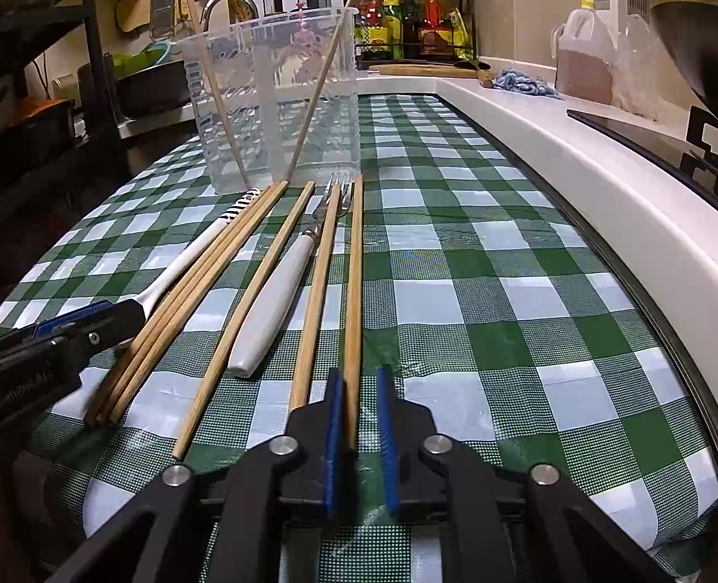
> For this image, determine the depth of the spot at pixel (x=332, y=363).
roughly 5.6 inches
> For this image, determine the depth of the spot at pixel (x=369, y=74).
roughly 29.2 inches
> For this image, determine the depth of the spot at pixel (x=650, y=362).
roughly 4.8 inches
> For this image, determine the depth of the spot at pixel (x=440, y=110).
roughly 22.6 inches
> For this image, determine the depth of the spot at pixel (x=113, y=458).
roughly 4.0 inches
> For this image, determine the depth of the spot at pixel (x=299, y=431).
roughly 3.4 inches
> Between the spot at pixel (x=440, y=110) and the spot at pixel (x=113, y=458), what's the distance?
roughly 26.3 inches
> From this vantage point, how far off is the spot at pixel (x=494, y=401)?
roughly 4.7 inches
